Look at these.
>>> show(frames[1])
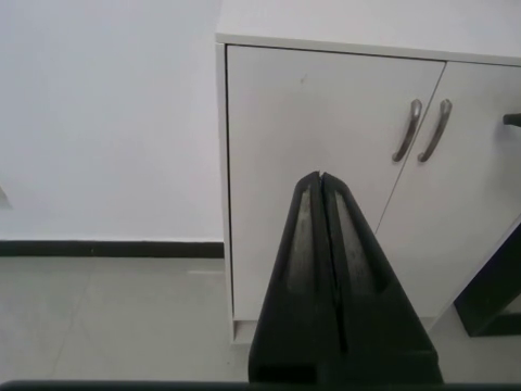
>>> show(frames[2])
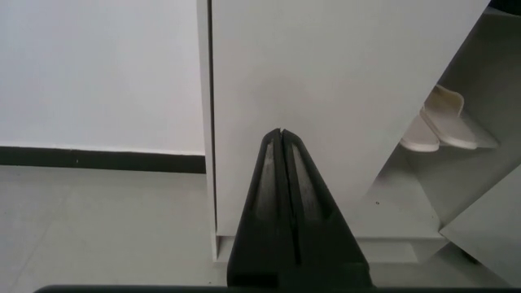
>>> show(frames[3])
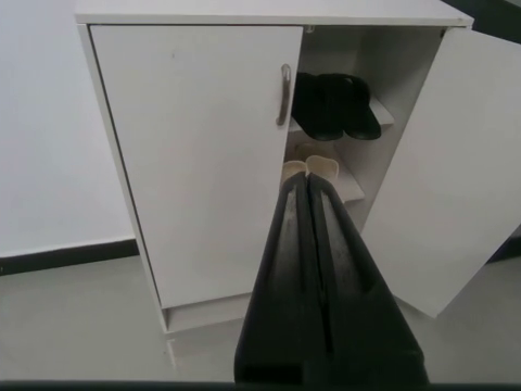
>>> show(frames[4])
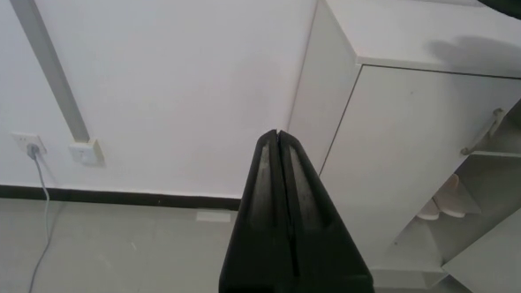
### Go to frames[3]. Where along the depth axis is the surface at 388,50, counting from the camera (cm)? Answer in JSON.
{"answer_cm": 63.0}

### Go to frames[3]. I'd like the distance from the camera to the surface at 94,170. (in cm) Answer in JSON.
{"answer_cm": 79.5}

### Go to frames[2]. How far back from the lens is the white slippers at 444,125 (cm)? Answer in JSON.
{"answer_cm": 42.2}

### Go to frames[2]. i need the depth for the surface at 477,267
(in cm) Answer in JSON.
{"answer_cm": 63.9}

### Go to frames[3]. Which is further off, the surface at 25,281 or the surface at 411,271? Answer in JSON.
{"answer": "surface at 25,281"}

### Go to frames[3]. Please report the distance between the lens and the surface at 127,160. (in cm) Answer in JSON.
{"answer_cm": 46.8}

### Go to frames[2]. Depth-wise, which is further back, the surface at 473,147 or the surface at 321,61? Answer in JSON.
{"answer": "surface at 473,147"}

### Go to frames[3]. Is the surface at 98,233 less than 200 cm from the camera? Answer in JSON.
{"answer": true}

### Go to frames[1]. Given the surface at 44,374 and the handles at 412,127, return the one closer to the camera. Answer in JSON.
{"answer": "handles at 412,127"}

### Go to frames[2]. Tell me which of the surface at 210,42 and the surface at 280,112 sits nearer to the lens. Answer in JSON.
{"answer": "surface at 210,42"}

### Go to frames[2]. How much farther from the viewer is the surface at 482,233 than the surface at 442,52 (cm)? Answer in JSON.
{"answer_cm": 21.5}

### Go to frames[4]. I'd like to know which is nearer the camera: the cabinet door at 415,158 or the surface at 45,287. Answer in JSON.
{"answer": "cabinet door at 415,158"}

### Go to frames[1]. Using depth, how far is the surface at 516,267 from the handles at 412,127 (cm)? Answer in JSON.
{"answer_cm": 54.3}

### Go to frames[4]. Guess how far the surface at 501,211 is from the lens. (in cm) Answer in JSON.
{"answer_cm": 65.4}

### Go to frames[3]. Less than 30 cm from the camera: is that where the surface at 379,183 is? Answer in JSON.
{"answer": false}

